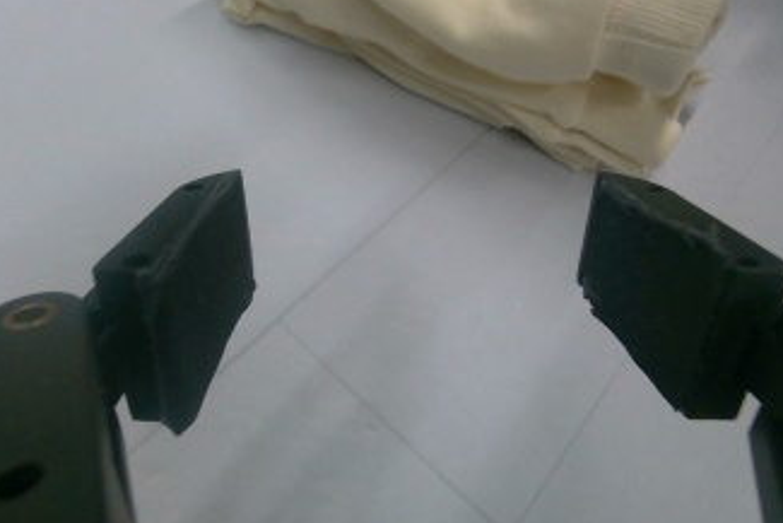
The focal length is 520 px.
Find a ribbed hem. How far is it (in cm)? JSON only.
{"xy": [668, 6], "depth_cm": 16.2}
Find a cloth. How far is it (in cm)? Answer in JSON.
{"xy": [548, 49], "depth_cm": 17.5}
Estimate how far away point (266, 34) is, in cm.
22.7
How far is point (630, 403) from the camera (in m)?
0.17
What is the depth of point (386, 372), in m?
0.16
